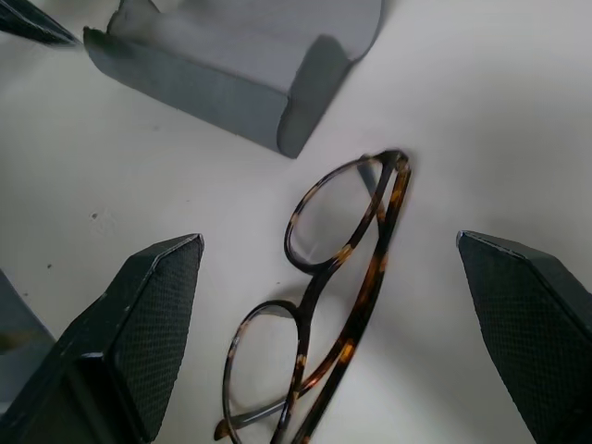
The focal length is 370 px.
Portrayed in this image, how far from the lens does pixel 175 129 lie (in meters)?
0.21

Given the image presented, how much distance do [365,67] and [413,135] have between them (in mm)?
46

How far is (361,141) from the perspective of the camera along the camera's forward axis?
161mm

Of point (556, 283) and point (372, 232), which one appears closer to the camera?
point (556, 283)

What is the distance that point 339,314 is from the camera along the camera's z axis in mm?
137

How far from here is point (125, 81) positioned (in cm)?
21.5

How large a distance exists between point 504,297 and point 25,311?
0.21 metres

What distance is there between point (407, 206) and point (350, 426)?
81mm

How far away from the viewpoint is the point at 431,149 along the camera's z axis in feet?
0.48

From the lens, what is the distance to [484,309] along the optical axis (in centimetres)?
8.8

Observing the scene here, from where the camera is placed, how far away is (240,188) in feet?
0.57

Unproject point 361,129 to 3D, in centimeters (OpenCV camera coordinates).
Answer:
(3.1, -4.1, 16.3)

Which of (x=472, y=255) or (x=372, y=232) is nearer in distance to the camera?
(x=472, y=255)

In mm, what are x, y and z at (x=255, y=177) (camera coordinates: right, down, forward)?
(-17, -21, 174)

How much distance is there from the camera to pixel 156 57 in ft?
0.61

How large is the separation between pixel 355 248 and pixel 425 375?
51 mm

